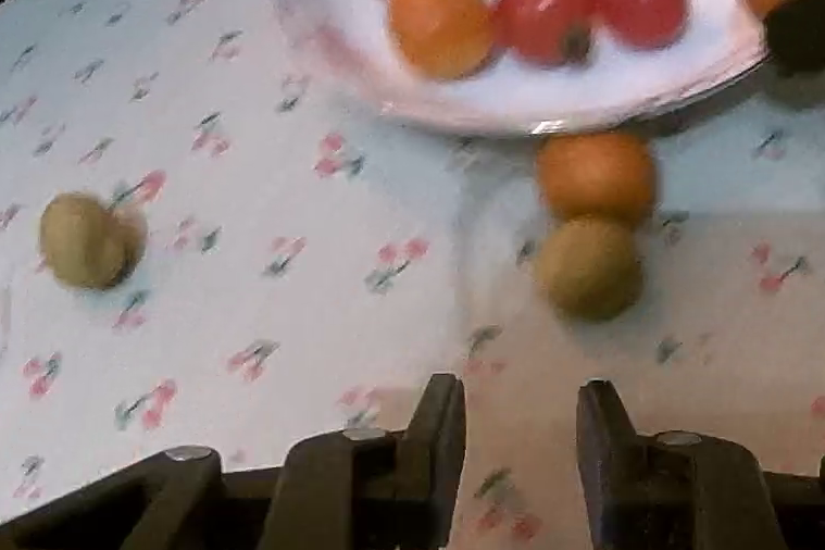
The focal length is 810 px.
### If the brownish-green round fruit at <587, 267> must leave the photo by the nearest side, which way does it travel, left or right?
Right

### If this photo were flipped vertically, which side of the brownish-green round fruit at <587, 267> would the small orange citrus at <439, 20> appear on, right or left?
Left

